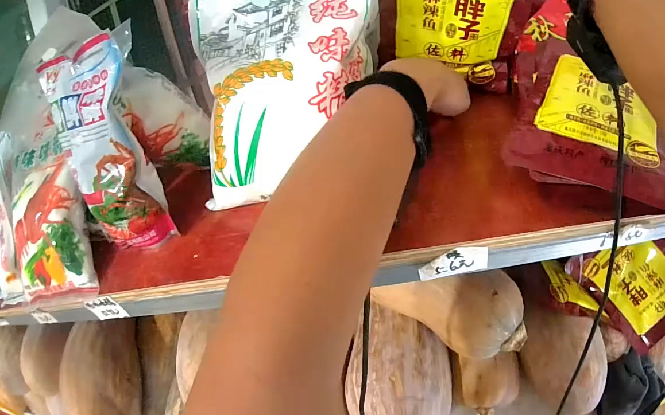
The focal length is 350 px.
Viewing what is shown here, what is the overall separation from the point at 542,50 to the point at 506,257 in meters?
0.29

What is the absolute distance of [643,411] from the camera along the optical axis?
326 mm

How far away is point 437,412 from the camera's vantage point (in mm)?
389

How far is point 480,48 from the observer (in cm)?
36.1

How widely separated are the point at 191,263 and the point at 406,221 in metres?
0.20

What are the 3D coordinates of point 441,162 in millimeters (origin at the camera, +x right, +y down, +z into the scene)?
(108, -46, 342)

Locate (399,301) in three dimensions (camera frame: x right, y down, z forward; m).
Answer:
(0.080, 0.116, 0.419)

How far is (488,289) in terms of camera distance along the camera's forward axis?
360 mm

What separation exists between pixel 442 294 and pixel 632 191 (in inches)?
9.45

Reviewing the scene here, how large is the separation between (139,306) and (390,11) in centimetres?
42.0

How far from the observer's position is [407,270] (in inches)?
11.34

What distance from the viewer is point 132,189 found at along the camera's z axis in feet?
0.96

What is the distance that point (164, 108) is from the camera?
0.32m

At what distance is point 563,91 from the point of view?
0.29 metres

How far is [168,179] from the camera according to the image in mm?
426

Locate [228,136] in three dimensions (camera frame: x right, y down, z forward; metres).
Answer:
(-0.096, -0.064, 0.305)

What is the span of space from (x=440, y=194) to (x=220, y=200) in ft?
0.69
